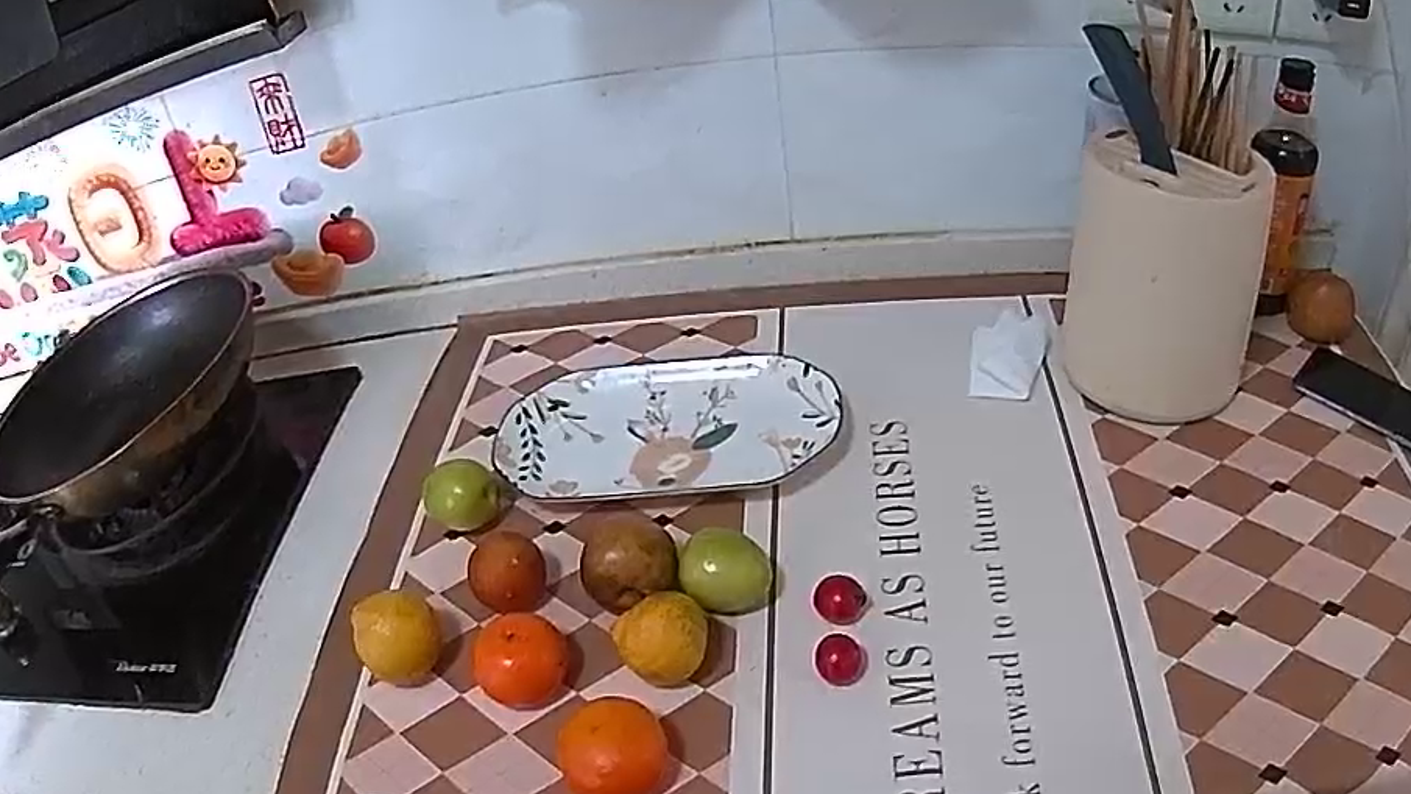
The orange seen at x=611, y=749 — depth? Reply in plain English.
Depth: 52.6 cm.
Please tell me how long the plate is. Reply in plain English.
I'd say 28.2 cm.
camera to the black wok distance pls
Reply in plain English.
Around 75.1 cm.
